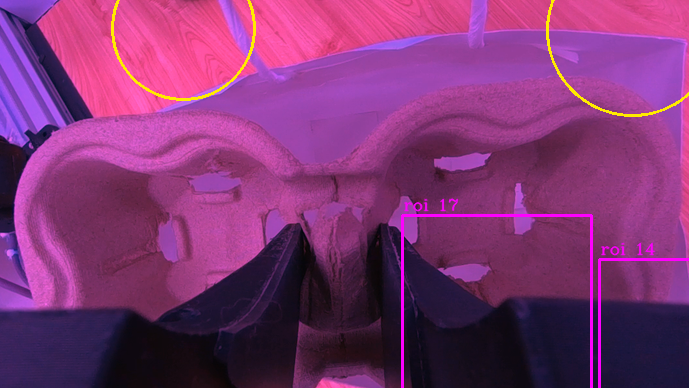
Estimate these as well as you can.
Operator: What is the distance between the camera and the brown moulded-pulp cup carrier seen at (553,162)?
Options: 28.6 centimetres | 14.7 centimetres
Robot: 14.7 centimetres
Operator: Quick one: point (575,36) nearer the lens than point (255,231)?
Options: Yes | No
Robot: No
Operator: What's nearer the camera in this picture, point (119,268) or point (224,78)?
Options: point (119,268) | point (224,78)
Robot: point (119,268)
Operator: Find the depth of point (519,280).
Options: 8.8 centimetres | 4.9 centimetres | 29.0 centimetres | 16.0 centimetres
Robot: 16.0 centimetres
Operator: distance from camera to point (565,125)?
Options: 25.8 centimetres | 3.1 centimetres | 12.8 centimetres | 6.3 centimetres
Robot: 12.8 centimetres
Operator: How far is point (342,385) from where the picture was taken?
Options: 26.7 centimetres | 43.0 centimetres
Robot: 43.0 centimetres
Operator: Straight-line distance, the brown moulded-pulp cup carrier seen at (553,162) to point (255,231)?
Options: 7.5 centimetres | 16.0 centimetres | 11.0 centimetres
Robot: 11.0 centimetres
